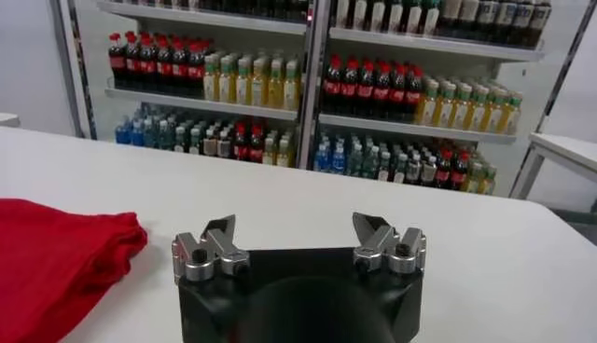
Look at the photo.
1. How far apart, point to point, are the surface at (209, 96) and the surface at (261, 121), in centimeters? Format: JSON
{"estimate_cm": 29.4}
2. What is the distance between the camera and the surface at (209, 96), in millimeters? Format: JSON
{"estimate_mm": 1416}
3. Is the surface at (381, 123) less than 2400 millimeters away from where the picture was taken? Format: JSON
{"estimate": true}
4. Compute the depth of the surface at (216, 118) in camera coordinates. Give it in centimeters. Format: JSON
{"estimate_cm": 168.5}
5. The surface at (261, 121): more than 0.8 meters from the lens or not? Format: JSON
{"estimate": true}
